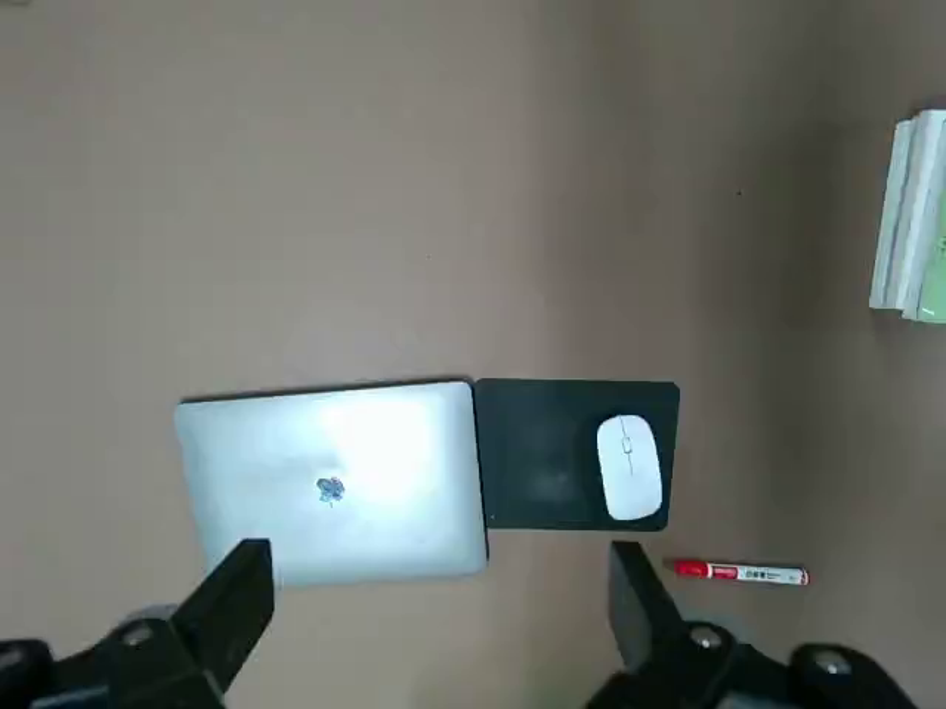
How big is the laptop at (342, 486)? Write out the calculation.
Physical size ≈ 30.4 cm
Endpoints: (193, 499), (477, 476)
Size in pixels = √((477 - 193)² + (499 - 476)²) = 285 px
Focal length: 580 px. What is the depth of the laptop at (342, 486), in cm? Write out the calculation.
Distance = focal length × physical size / size in pixels = 580 × 30.4 / 285 = 61.9 cm
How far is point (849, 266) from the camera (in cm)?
55.5
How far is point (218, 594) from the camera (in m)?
0.112
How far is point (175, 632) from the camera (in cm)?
9.8
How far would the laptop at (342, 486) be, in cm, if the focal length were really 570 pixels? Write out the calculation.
Distance = focal length × physical size / size in pixels = 570 × 30.4 / 285 = 60.8 cm
